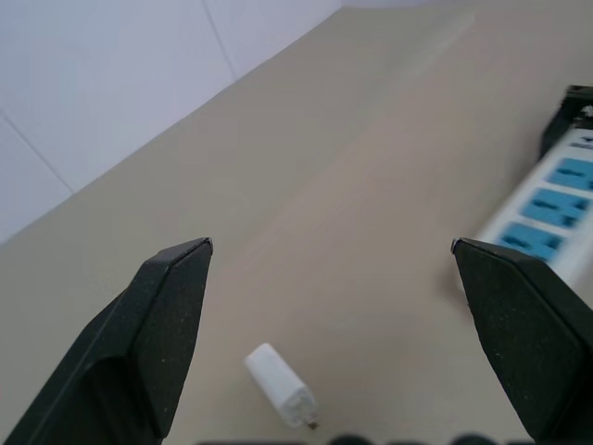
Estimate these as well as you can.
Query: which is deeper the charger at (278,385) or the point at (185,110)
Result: the point at (185,110)
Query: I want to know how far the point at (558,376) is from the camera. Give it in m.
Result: 0.063 m
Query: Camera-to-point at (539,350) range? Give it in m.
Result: 0.067 m
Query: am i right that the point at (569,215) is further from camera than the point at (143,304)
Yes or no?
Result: yes
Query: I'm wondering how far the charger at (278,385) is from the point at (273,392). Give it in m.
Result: 0.006 m
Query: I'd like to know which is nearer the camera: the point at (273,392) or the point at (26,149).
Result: the point at (273,392)
